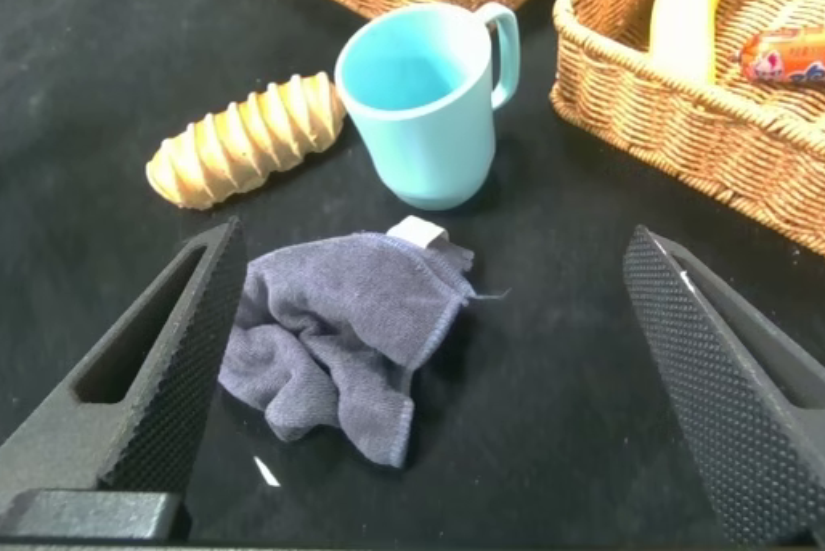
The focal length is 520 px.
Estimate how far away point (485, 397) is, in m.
0.265
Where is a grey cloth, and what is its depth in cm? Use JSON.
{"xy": [352, 301], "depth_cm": 24.8}
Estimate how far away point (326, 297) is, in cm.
25.1
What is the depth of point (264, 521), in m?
0.263
